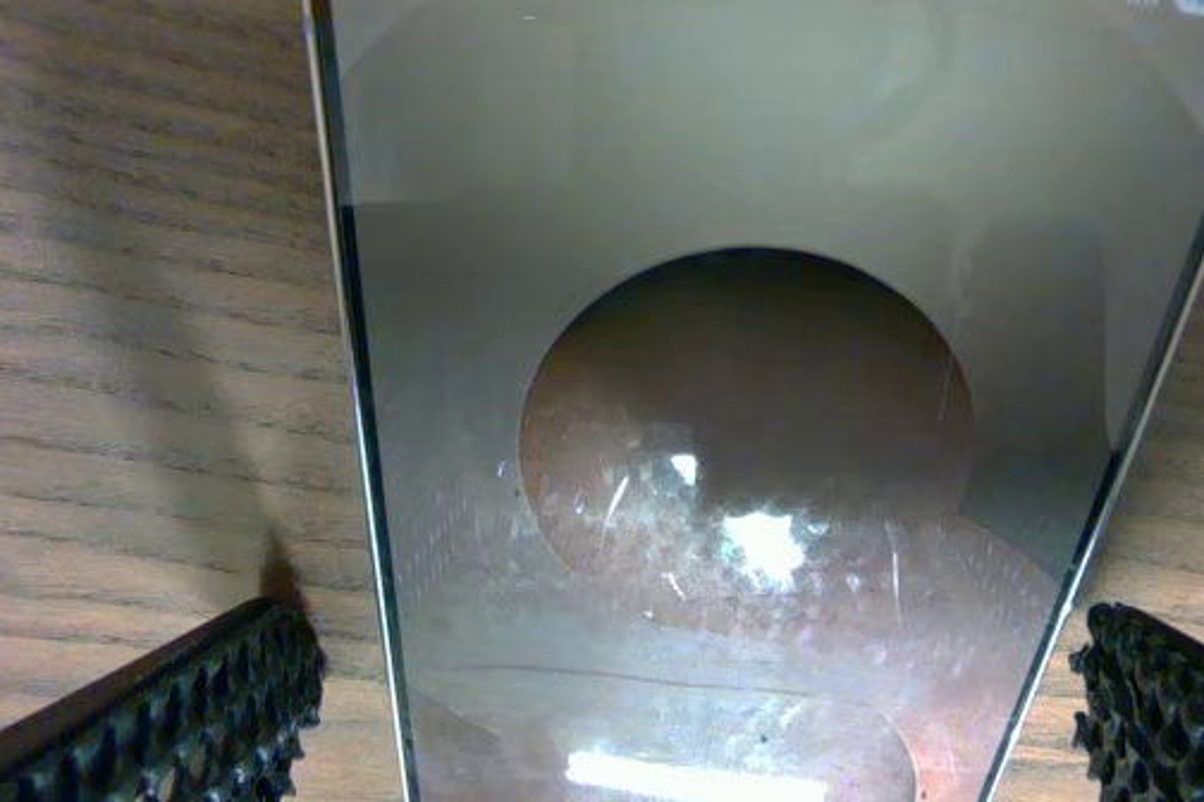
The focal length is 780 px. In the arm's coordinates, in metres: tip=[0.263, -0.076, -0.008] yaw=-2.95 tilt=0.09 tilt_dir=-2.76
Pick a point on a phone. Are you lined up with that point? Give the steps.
Phone: pixel (784, 194)
Where the gripper would land: (705, 638)
Error right in the picture ≈ 0.007 m
Error up in the picture ≈ 0.055 m
Picture right, in the arm's axes = (cos(yaw), sin(yaw)) = (cos(-2.95), sin(-2.95)) = (-0.982, -0.190)
Picture up, in the arm's axes = (-sin(yaw), cos(yaw)) = (0.190, -0.982)
Move = error right * picture right + error up * picture up = 0.007 * (-0.982, -0.190) + 0.055 * (0.190, -0.982) = (0.004, -0.055) m
Target = tip + move = (0.263, -0.076) + (0.004, -0.055) = (0.267, -0.131) m
Distance to move = sqrt(0.004^2 + (-0.055)^2) = 0.055 m
Lined up (within 0.02 m)? 0.055 >= 0.02, so no
